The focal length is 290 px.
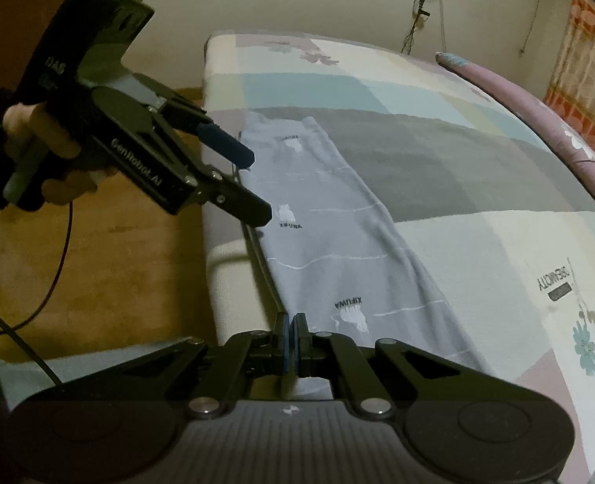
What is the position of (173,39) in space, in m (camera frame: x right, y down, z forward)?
(-0.621, -1.037, 1.113)

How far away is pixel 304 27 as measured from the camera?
124.7 centimetres

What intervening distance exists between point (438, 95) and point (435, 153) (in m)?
0.356

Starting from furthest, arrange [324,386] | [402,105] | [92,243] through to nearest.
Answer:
[92,243] → [402,105] → [324,386]

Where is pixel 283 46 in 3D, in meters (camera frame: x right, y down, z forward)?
(-0.036, -0.540, 0.669)

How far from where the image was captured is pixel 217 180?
0.152 meters

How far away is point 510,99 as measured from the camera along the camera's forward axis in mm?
740

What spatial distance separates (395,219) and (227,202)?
6.34 inches

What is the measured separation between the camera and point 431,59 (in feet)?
4.936

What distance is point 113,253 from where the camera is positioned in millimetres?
740

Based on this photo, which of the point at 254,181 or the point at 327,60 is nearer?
the point at 254,181

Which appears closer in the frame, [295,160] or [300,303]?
[300,303]

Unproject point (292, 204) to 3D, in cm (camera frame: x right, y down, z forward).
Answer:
(-0.5, -3.2, 24.7)

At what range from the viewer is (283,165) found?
282 millimetres

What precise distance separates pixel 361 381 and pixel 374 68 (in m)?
0.765

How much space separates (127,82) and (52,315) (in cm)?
78.5

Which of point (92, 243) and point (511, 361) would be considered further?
point (92, 243)

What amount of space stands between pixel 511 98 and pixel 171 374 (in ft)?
3.899

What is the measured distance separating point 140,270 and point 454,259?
2.486 feet

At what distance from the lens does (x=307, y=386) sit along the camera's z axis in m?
0.145

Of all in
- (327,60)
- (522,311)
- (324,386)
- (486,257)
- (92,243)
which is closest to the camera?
(324,386)

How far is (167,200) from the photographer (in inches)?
4.92

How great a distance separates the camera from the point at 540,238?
0.950 ft
